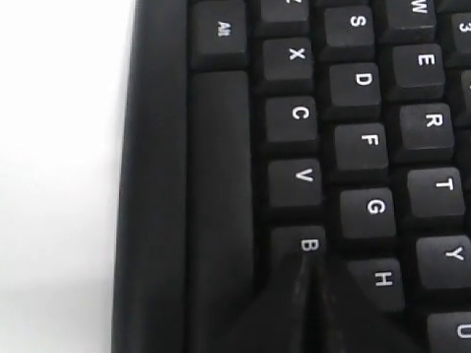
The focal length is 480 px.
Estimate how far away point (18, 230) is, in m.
0.145
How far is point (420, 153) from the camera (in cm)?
13.5
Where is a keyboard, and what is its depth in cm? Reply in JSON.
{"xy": [406, 121], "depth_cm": 13.7}
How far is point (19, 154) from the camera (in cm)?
15.2
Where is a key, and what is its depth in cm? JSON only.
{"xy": [218, 21], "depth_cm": 14.7}
